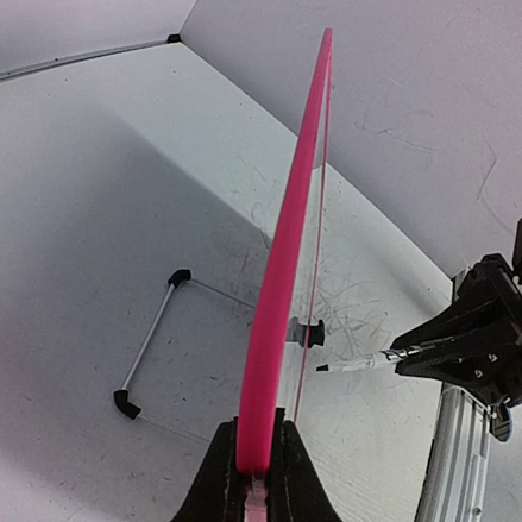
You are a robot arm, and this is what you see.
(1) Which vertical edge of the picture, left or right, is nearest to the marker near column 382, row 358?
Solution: right
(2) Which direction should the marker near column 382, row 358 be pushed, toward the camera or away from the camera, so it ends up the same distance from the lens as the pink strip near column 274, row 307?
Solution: toward the camera
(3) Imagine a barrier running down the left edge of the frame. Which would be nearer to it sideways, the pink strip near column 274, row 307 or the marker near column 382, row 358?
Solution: the pink strip
